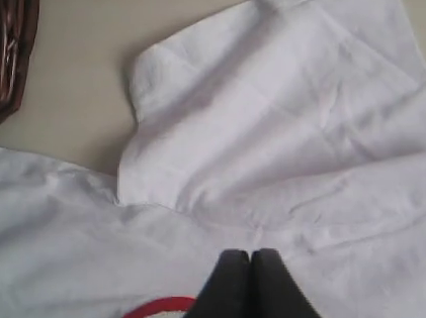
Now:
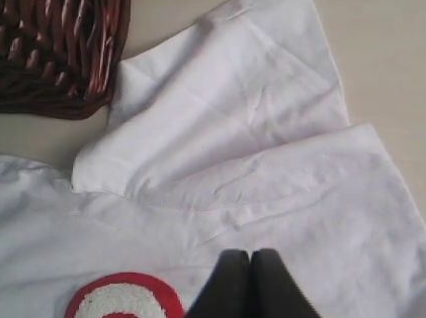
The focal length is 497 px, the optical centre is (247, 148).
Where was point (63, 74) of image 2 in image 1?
out of view
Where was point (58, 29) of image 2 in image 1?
out of view
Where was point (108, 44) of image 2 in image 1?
[11, 48]
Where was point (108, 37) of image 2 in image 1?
[11, 40]
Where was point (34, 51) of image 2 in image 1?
out of view
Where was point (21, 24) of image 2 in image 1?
out of view
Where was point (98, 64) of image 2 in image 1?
out of view
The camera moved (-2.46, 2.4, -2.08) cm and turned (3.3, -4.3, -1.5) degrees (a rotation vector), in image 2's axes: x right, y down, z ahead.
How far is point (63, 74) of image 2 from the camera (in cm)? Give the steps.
Same point in image 1: out of view, so can't triangulate
Estimated depth ≈ 31.0 cm
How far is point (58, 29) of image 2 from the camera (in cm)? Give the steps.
Same point in image 1: out of view, so can't triangulate
Estimated depth ≈ 29.0 cm
